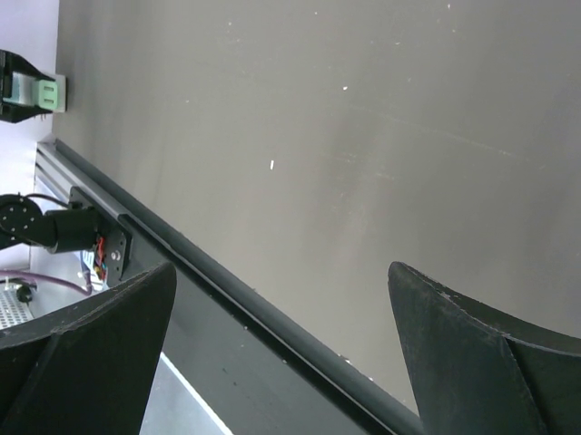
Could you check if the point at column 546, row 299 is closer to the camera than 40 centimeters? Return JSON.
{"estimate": true}
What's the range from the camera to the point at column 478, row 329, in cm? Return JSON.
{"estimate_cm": 8.1}
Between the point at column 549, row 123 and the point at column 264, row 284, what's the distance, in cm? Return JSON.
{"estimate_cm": 24.1}
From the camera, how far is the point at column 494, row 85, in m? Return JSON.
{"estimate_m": 0.199}
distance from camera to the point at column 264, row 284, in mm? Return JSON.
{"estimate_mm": 327}
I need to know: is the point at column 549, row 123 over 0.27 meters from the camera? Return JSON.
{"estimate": false}
